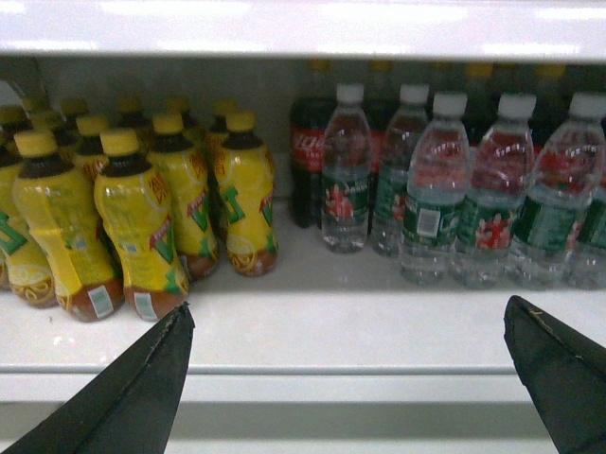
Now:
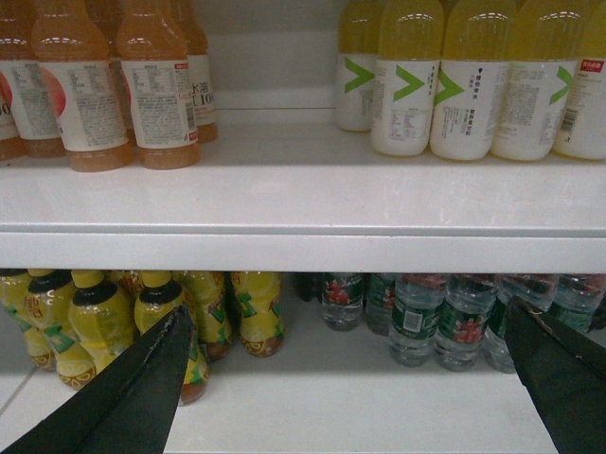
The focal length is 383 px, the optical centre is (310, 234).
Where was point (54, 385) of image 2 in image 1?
[9, 303]
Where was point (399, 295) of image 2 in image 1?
[411, 192]
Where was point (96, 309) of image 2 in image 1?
[46, 186]
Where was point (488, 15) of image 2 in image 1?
out of view
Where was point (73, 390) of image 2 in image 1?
[29, 305]
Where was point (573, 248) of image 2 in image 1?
out of view
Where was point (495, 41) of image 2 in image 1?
out of view
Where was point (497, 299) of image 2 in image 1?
[528, 197]
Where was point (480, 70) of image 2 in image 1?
out of view
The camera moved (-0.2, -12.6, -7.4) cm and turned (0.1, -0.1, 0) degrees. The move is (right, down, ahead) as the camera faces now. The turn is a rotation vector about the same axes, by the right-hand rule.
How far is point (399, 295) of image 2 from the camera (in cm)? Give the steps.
Same point in image 1: (411, 192)
Lens distortion: small
Without the rotation = (411, 192) rotated by (-0.1, 0.1, 0) degrees = (412, 193)
Parallax in y = 193 − 295 = -102 px
Pixels from centre = 193 − 234 = -41 px
Depth = (focal length × move down − pixels from centre × move ahead) / parallax = (383 × (-12.6) − (-41) × (-7.4)) / (-102) = (-4825.8 − 303.4) / (-102) = -5129.2 / (-102) = 50.3 cm
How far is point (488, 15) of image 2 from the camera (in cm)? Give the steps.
Same point in image 1: out of view, so can't triangulate
Estimated depth ≈ 34.8 cm
